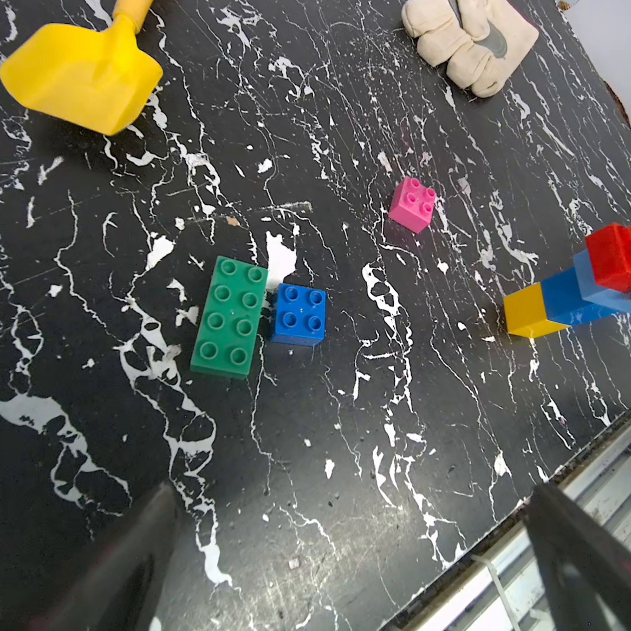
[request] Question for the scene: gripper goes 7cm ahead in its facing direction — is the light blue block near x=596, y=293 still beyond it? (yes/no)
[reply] Yes
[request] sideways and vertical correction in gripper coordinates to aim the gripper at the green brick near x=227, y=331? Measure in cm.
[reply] left: 7.2, down: 2.0
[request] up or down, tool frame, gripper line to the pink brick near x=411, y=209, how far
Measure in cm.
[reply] up: 1.5
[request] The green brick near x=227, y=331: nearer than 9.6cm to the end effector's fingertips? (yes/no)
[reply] No
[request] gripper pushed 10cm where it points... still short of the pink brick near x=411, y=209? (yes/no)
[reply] Yes
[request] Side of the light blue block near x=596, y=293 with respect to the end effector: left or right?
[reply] right
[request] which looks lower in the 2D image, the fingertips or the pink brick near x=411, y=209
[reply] The fingertips
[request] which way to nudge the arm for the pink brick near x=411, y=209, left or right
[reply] right
